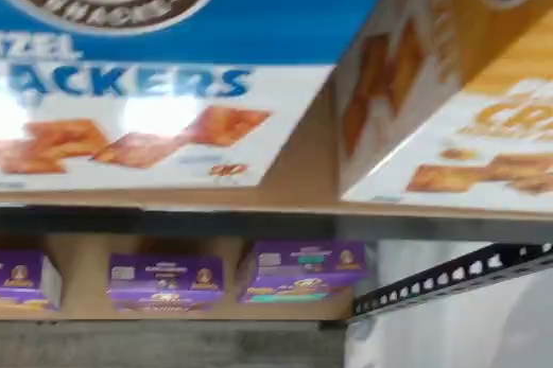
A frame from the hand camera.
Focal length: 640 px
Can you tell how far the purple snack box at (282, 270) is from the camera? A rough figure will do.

79cm

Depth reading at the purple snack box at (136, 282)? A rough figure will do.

76cm

